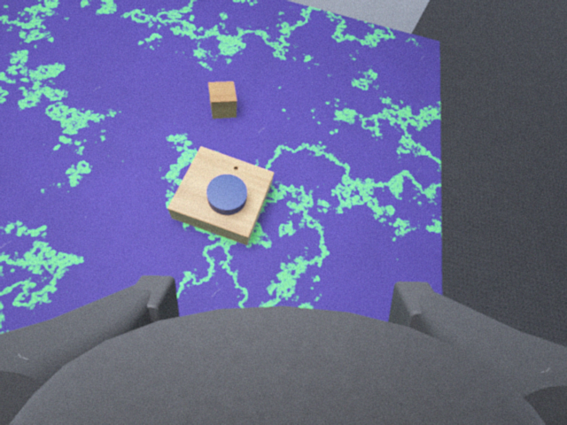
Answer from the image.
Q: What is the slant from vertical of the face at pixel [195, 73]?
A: 90°
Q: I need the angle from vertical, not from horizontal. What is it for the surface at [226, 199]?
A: 90°
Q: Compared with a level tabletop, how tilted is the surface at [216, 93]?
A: 0°
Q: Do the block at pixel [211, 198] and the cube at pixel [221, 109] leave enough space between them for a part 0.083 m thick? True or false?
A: false
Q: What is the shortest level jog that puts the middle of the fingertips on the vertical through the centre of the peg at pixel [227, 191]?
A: 0.127 m
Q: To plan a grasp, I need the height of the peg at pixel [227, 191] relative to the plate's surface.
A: 0.013 m
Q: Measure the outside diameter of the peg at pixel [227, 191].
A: 0.036 m
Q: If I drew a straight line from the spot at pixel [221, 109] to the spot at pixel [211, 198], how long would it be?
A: 0.120 m
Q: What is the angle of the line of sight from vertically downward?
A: 25°
